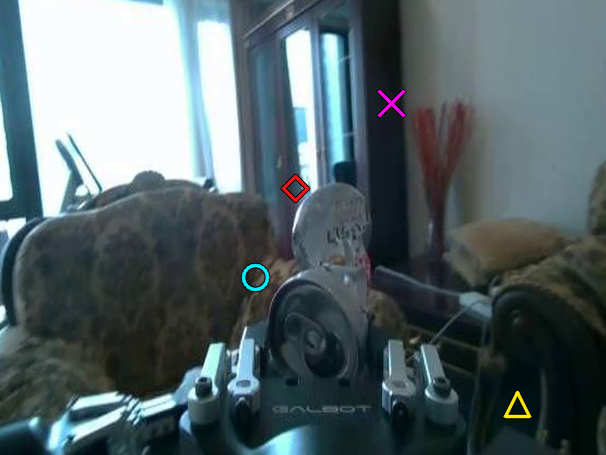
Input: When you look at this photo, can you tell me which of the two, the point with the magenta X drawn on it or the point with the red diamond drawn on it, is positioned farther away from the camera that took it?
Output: the point with the red diamond drawn on it
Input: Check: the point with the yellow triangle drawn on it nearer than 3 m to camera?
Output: yep
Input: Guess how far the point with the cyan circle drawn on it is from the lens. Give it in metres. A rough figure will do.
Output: approximately 1.5 m
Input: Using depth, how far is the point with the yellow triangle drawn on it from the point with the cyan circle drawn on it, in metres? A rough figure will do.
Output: approximately 1.1 m
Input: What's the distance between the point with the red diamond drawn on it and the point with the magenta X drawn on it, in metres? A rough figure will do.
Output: approximately 1.0 m
